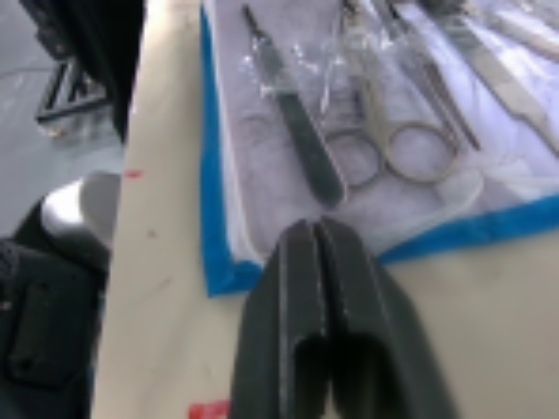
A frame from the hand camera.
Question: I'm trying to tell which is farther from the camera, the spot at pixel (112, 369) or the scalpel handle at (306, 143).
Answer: scalpel handle at (306, 143)

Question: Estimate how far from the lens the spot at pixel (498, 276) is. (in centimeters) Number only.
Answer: 8.5

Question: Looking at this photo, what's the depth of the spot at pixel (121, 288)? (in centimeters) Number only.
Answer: 10.5

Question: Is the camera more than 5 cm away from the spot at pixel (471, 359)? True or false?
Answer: True.

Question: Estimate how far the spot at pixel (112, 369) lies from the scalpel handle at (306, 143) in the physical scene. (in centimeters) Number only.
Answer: 8.9

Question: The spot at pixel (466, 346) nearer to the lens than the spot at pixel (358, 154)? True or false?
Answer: True.

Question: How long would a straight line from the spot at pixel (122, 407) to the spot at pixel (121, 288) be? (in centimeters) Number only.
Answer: 3.4

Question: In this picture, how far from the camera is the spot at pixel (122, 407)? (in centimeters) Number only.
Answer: 8.4

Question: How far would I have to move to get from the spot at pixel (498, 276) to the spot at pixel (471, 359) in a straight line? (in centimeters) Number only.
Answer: 2.2

